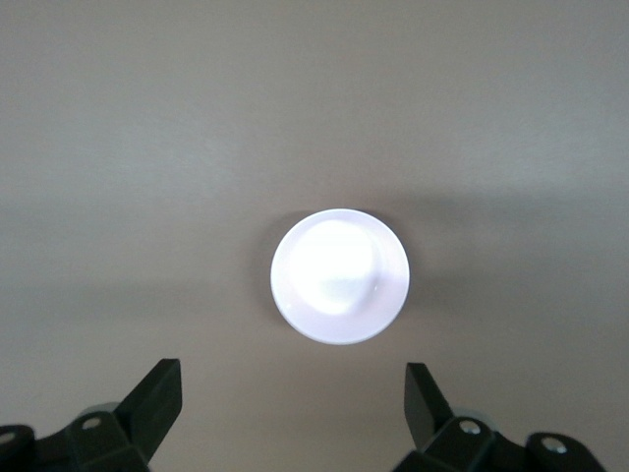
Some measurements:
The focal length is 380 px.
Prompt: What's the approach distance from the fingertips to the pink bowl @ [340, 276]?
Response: Roughly 8.3 in.

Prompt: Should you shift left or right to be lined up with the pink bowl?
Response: Right.

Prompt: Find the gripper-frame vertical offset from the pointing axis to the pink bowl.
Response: Up: 0.3 in.

